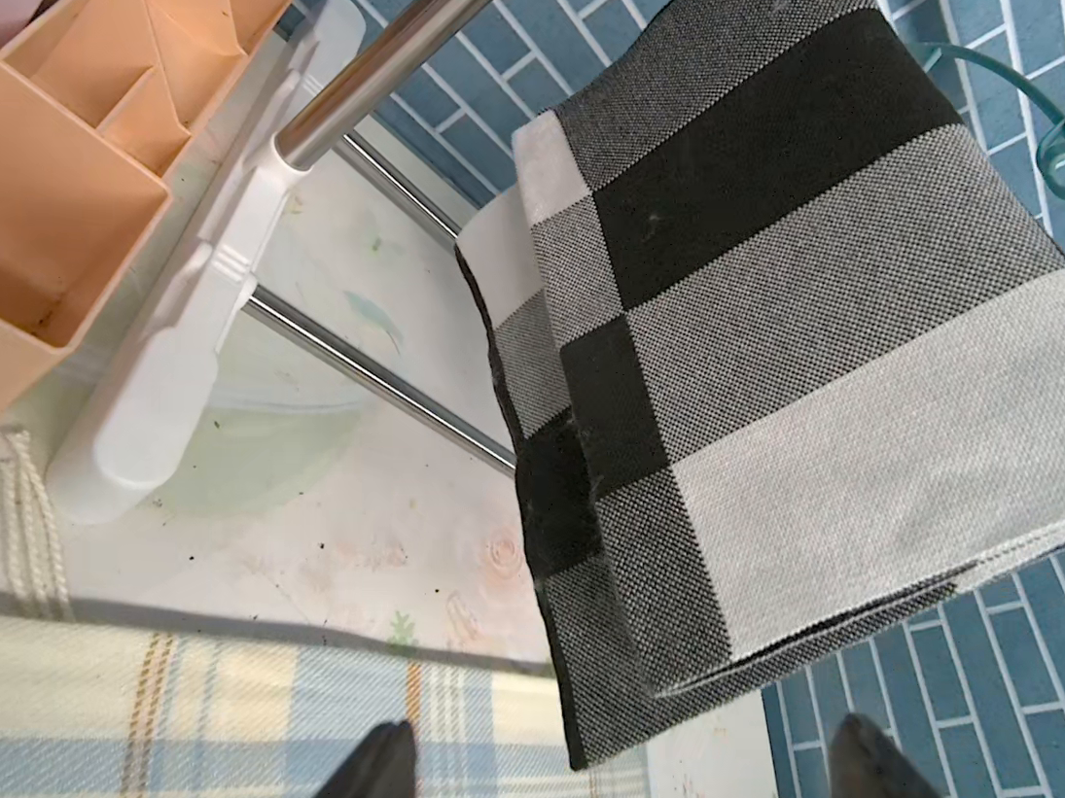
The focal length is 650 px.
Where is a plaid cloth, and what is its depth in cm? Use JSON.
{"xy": [833, 399], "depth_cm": 24.9}
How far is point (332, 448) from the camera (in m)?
0.391
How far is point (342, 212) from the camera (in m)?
0.468
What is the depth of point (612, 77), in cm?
33.0
